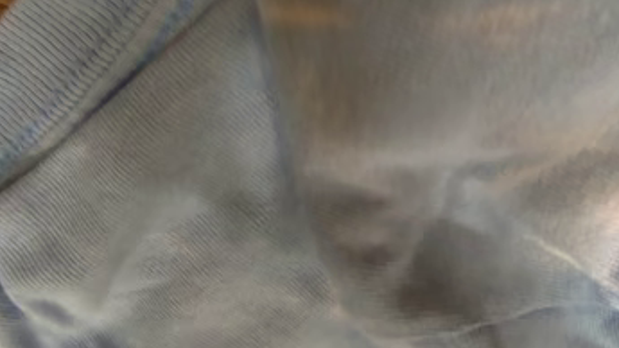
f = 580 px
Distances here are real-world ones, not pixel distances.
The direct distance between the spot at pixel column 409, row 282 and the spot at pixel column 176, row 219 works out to 51 mm.
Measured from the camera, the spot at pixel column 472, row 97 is 103 mm away.
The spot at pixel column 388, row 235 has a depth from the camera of 120 mm.
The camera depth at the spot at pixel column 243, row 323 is 132 mm.
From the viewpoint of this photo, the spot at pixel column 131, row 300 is 133 mm away.
